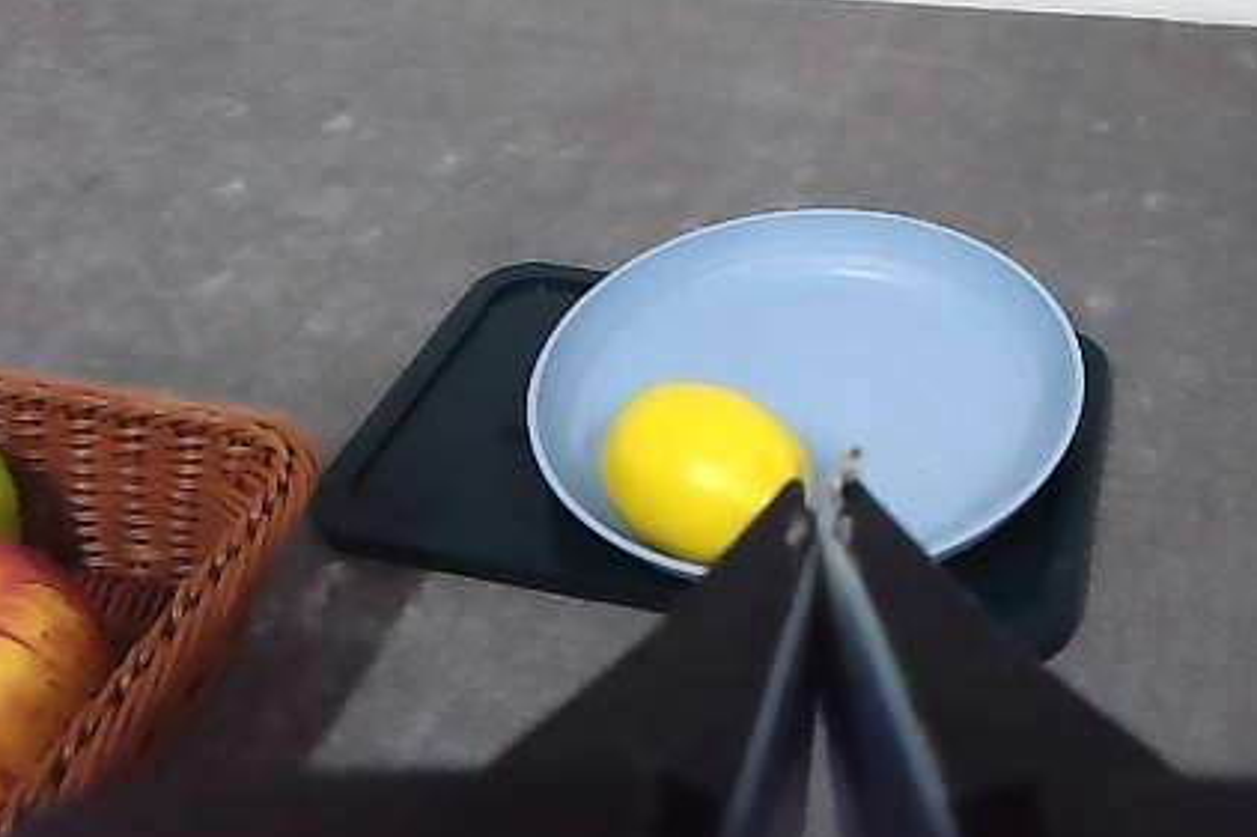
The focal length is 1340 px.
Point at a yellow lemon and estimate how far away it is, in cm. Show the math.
Location: (698, 463)
Edge pixels: (628, 523), (755, 401)
Span in the image = sqrt((755 - 628)^2 + (523 - 401)^2) = 176 px
Real span ≈ 5.5 cm
Depth = focal length * real span / span in the image = 1340 * 5.5 / 176 = 41.9 cm
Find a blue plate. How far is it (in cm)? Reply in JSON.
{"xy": [886, 335], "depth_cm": 52.2}
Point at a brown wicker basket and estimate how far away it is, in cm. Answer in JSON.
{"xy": [159, 469], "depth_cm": 43.4}
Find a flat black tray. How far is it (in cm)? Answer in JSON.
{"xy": [427, 451], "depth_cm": 49.3}
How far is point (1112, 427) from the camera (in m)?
0.50
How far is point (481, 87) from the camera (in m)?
0.73
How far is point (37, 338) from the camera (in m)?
0.57
